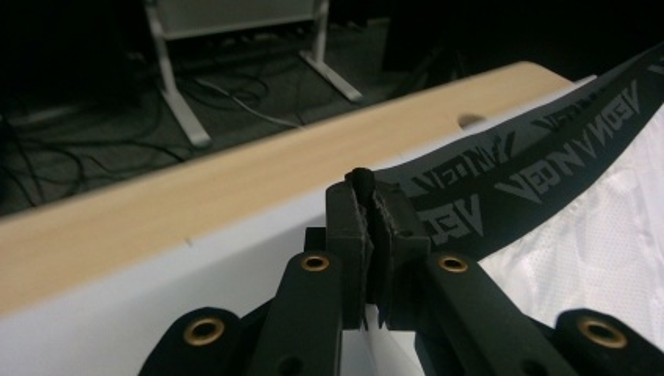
Looking at this photo, what's the depth of the black waistband near <539, 166>? A rough figure will do.
About 0.19 m.
Determine the additional camera distance of the spot at pixel <158, 30> over the spot at pixel <406, 119>. A rough figure will do.
About 0.85 m.
The black waistband near <539, 166> from the spot at pixel <498, 74>, distance? A rough figure will do.
About 0.39 m.
The spot at pixel <110, 130> nearer to the lens than the spot at pixel <329, 18>?
Yes.
Distance of the spot at pixel <110, 130> relative to the spot at pixel <282, 301>? A rough figure will do.
About 1.50 m.
How much more remote from the camera is the spot at pixel <498, 74> than the spot at pixel <591, 122>? A rough figure will do.
About 0.30 m.
Now find how far the spot at pixel <591, 122> is from the spot at pixel <329, 18>. A rough figure will do.
About 2.07 m.
Tell me the distance between the camera and the spot at pixel <282, 301>. A rough figure will do.
About 0.06 m.
